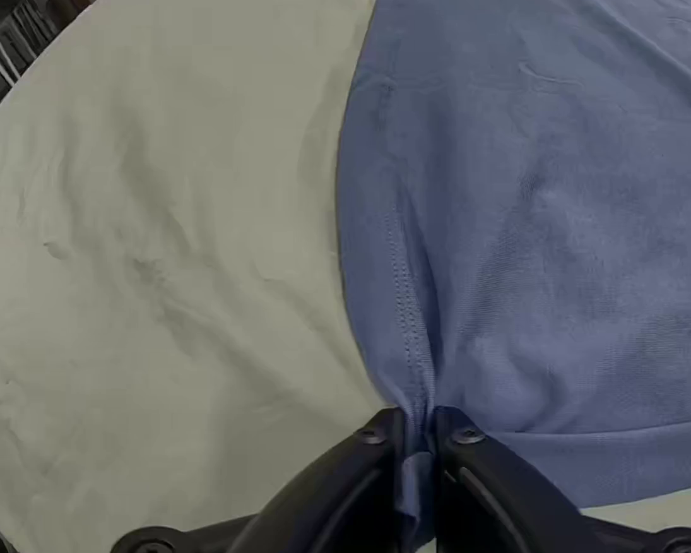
Going straight from the surface at (320,26) to the surface at (339,23) covers 0.5 inches.
A straight line from the surface at (506,396) to the surface at (645,321) would be 3.3 inches long.
From the lens, the surface at (645,321) is about 5.4 inches away.
Between the surface at (506,396) and the surface at (339,23), the object deeper in the scene is the surface at (339,23).
The surface at (455,272) has a depth from the camera of 6.3 inches.
